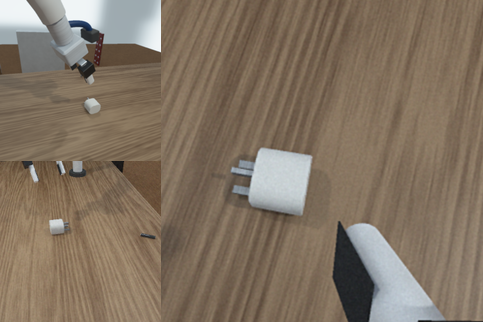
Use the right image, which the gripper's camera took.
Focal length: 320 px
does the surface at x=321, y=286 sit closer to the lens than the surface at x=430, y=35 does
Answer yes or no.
yes
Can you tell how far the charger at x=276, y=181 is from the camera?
8.9 in
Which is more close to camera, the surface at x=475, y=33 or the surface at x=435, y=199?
the surface at x=435, y=199
